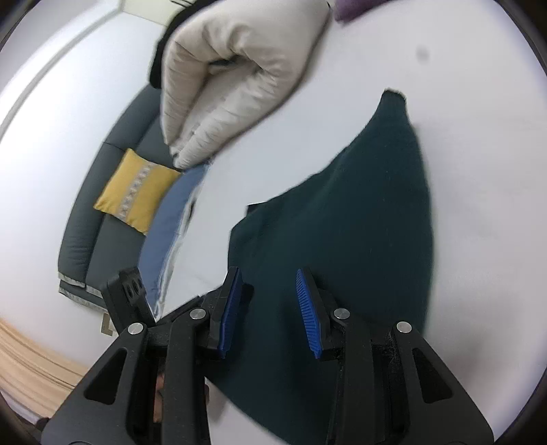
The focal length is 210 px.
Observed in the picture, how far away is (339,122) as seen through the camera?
9.41 inches

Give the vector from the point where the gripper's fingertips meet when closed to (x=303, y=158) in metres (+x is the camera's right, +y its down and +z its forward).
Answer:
(0.046, -0.126, 0.150)

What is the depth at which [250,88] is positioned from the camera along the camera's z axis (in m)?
0.388

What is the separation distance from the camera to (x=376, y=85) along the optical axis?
20.0 centimetres

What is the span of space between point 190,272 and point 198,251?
0.062 metres

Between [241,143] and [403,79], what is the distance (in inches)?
18.13

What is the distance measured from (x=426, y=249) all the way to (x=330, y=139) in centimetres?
18.4

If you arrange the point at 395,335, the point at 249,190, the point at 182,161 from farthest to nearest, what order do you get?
1. the point at 182,161
2. the point at 249,190
3. the point at 395,335

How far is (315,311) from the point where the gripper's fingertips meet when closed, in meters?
0.051

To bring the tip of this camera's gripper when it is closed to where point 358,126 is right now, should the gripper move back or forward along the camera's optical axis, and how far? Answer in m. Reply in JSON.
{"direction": "forward", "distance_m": 0.078}

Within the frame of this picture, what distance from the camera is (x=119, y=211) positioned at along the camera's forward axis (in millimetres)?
1083

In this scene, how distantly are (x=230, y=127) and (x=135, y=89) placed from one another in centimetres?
172.6

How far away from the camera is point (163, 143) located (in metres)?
1.313

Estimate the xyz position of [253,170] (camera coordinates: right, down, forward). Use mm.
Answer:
(-31, -105, 408)

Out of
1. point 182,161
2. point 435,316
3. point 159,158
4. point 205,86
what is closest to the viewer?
point 435,316

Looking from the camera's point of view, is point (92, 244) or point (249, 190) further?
point (92, 244)

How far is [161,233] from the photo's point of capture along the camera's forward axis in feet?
2.924

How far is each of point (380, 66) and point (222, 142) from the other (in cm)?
51.0

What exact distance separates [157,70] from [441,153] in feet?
2.839

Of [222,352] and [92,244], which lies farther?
[92,244]

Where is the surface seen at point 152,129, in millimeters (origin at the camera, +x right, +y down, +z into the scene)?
(-870, -703, 1298)

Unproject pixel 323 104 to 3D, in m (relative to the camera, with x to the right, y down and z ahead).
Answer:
(0.086, -0.186, 0.286)

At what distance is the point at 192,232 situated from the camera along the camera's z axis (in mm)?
644

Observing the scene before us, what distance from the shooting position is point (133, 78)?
4.422ft

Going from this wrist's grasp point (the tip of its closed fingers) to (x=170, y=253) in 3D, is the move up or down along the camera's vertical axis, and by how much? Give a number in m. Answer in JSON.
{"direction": "down", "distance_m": 0.085}

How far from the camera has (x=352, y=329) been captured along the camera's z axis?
0.067 m

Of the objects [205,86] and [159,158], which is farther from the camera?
[159,158]
